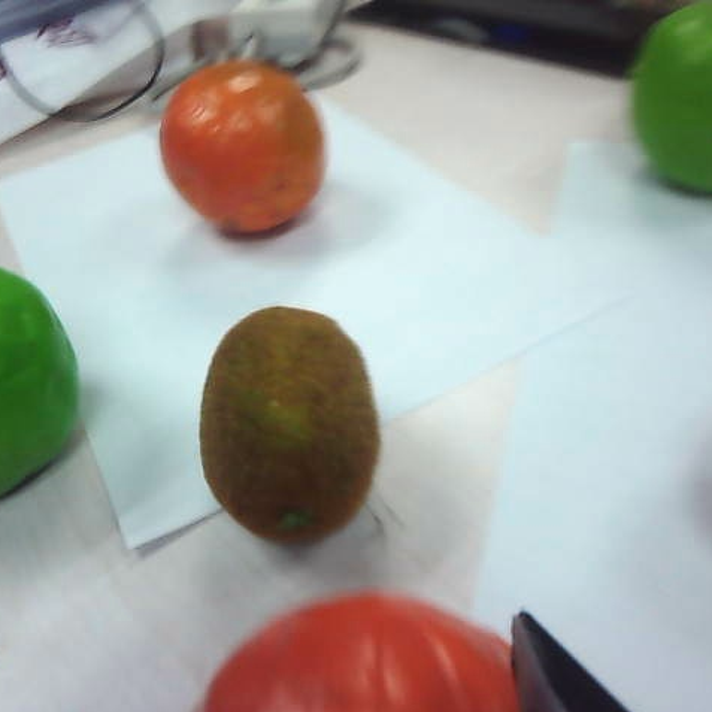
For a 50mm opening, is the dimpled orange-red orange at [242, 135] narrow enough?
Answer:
no
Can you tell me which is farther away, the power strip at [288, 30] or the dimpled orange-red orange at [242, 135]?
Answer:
the power strip
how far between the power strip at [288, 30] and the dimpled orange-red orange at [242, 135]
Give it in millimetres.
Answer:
204mm
